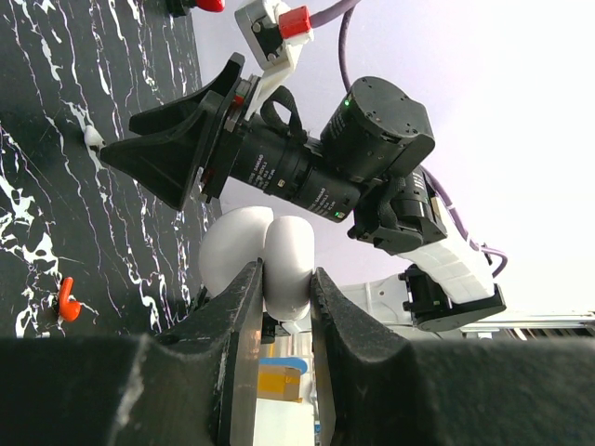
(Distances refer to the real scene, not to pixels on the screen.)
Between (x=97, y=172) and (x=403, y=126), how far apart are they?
26.4 centimetres

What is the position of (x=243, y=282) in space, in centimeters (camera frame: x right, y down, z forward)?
(-1.6, 1.9, 12.1)

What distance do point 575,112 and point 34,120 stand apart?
857 mm

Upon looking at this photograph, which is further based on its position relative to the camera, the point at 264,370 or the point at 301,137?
the point at 264,370

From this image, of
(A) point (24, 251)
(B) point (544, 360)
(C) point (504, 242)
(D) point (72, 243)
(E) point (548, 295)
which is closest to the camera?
(B) point (544, 360)

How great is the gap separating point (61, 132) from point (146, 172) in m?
0.070

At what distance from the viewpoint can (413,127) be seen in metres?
0.245

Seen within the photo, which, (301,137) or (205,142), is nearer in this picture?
(205,142)

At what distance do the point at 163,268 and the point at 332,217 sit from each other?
257 mm

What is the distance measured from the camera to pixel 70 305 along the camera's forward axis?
0.888 ft

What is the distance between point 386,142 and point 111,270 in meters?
0.273

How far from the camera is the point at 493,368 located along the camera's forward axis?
3.8cm

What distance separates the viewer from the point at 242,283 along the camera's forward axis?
0.119 metres

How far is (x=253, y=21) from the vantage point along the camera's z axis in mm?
224

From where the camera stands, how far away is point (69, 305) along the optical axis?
10.64 inches

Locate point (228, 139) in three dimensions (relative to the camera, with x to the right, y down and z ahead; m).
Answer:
(-0.044, -0.061, 0.259)

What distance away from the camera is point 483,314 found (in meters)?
0.465

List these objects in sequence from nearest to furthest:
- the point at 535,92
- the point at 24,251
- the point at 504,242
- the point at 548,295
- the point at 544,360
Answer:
the point at 544,360 → the point at 24,251 → the point at 535,92 → the point at 504,242 → the point at 548,295

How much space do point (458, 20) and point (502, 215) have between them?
16.40 inches

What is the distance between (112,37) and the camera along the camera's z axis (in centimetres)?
36.0

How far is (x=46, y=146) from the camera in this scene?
0.263 m

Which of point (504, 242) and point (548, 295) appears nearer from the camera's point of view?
point (504, 242)

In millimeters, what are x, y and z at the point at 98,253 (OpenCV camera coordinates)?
(-172, 25, 323)
